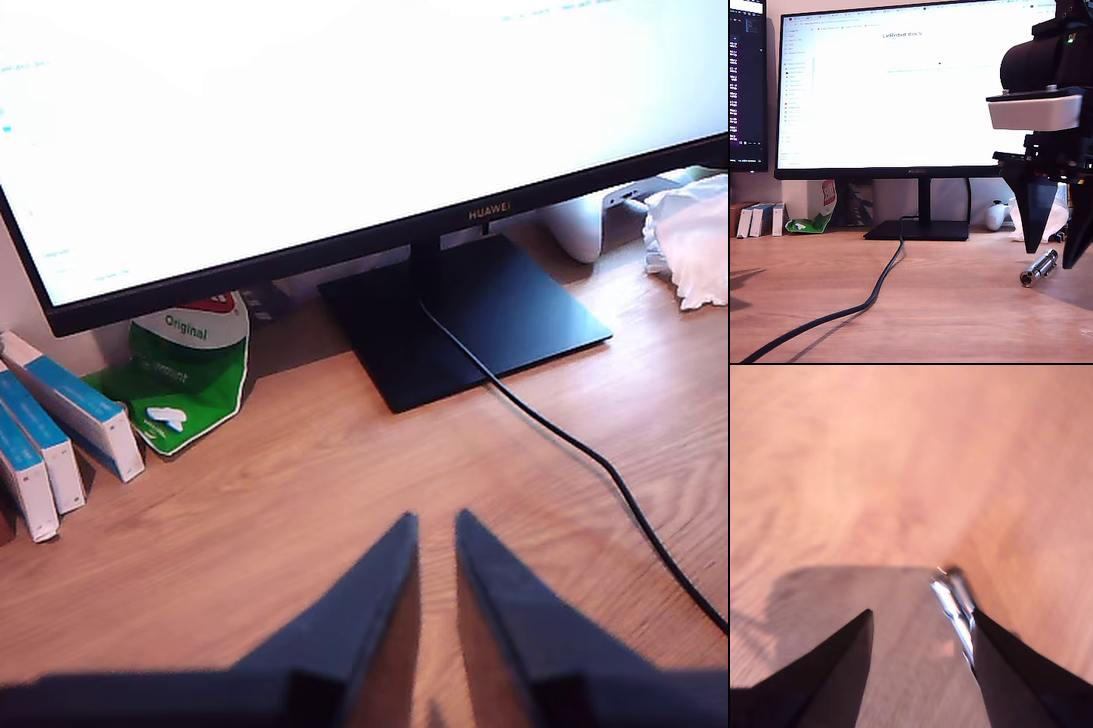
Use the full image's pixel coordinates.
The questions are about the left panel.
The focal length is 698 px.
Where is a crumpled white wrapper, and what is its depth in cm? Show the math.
Pixel: (706, 240)
Edges: (697, 180), (707, 304)
Size in the image = √((707 - 697)² + (304 - 180)²) = 124 px
Real size ≈ 10.7 cm
Depth = focal length × real size / size in the image = 698 × 10.7 / 124 = 60.2 cm
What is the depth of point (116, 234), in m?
0.40
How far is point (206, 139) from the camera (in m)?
0.39
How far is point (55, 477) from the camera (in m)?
0.42
